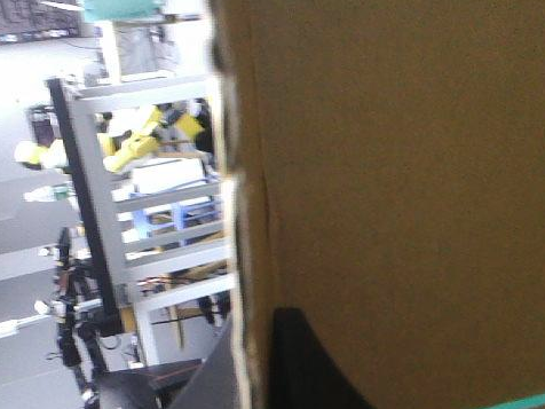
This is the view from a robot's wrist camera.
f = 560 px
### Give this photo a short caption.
Brown panel close up, cluttered workspace behind

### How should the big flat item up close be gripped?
Grip it gently by its thin edge, without bending or crushing it.

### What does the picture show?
A large brown panel fills the right side up close, with a blurry grey metal frame, yellow items and other clutter in the background on the left.

### The spot at (170,370) and the spot at (186,213): distance in m? Use a full sentence.
The actual distance between the spot at (170,370) and the spot at (186,213) is close to 1.251 m.

### So how far away from us is the spot at (196,166) in this picture in m? Use a full sentence.
The range from the camera to the spot at (196,166) is 2.516 m.

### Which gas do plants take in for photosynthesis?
Carbon dioxide

### For the log: distance between the spot at (196,166) and the board at (416,183) in m? Use a full sentence.
The segment joining the spot at (196,166) and the board at (416,183) has a length of 2.386 m.

